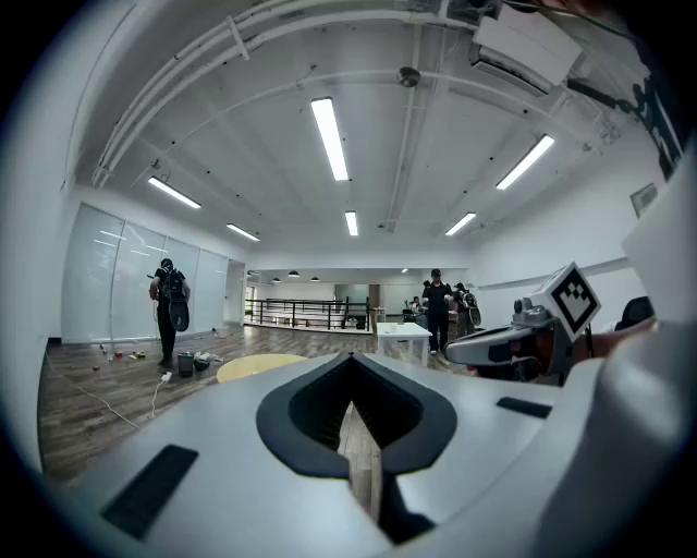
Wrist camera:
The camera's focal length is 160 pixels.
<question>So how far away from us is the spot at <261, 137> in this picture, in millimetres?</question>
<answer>2172</answer>
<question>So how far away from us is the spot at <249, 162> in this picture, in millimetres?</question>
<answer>2680</answer>
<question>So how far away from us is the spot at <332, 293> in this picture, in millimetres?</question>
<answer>5950</answer>
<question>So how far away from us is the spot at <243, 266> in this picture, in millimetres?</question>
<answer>5632</answer>
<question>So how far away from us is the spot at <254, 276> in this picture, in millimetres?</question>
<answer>6149</answer>
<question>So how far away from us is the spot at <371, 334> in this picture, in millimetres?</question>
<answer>5057</answer>
